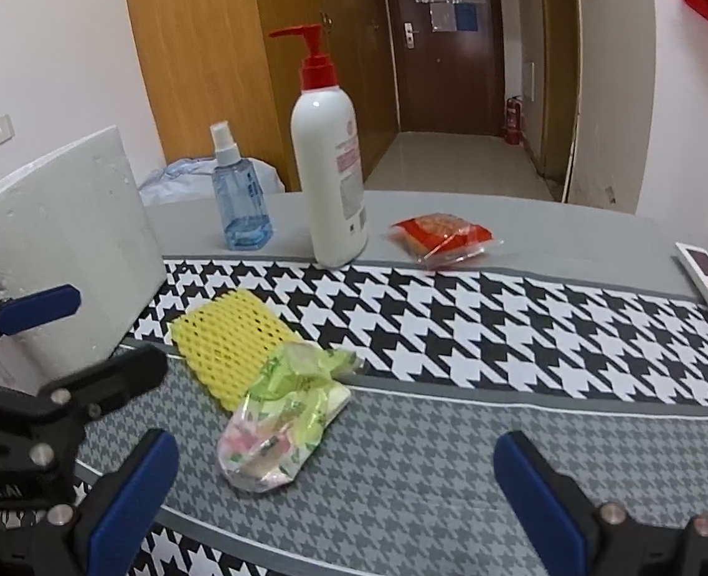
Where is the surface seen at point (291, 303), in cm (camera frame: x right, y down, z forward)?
(-4.8, 1.2, 29.1)

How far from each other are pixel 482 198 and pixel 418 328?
0.758 feet

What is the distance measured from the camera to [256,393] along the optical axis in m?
0.175

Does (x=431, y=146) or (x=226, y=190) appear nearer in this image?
(x=226, y=190)

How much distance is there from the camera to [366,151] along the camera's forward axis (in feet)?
8.136

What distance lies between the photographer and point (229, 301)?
27.8 centimetres

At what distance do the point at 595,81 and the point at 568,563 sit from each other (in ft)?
6.040

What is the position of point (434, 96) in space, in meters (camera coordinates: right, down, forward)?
(0.790, -1.851, 3.304)

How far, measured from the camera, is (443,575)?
12.6cm

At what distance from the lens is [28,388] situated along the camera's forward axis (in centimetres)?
19.1

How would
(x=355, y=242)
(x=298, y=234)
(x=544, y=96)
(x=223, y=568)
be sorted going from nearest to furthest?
(x=223, y=568) < (x=355, y=242) < (x=298, y=234) < (x=544, y=96)

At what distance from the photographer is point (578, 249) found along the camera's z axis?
1.042 ft

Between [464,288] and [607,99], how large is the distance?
4.911ft

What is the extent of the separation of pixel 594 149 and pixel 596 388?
1646 mm

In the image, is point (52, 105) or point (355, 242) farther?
point (52, 105)

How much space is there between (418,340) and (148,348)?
0.552 feet

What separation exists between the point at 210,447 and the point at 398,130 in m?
3.801

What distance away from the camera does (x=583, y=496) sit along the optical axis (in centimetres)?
6.8

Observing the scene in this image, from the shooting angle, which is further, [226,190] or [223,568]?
[226,190]

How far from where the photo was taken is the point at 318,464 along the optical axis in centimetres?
18.0

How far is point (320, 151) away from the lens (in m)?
0.265

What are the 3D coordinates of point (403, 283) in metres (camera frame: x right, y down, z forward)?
(0.039, -0.004, 0.296)

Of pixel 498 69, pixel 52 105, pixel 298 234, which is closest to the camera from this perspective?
pixel 298 234
